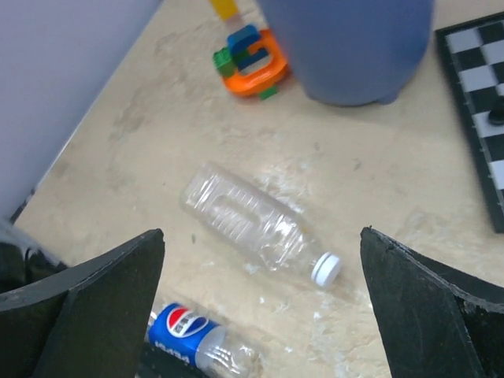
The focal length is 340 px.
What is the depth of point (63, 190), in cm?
69.9
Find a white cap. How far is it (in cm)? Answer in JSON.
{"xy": [329, 264], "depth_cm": 38.9}
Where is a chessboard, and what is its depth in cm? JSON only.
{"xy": [503, 61], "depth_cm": 44.5}
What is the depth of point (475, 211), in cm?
40.5
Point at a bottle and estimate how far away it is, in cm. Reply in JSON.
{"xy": [255, 222], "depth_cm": 42.2}
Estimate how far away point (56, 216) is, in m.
0.674
